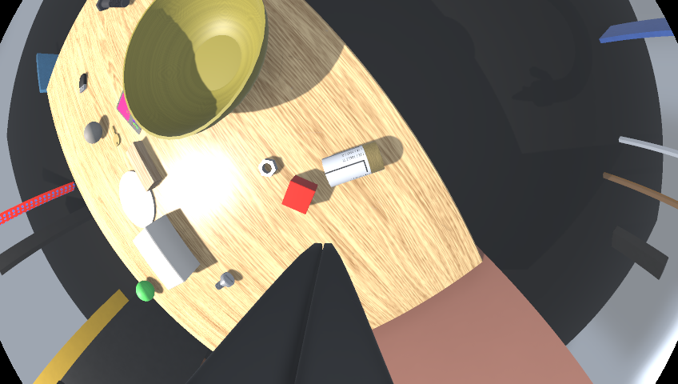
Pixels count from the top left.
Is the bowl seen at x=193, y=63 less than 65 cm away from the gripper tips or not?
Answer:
yes
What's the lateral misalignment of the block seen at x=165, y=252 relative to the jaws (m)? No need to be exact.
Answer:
left by 0.24 m
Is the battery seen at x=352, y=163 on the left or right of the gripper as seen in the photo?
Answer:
right
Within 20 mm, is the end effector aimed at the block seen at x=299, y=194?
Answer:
no
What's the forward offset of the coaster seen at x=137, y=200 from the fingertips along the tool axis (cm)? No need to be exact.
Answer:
16 cm
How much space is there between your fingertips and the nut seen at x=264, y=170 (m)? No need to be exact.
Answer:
0.18 m
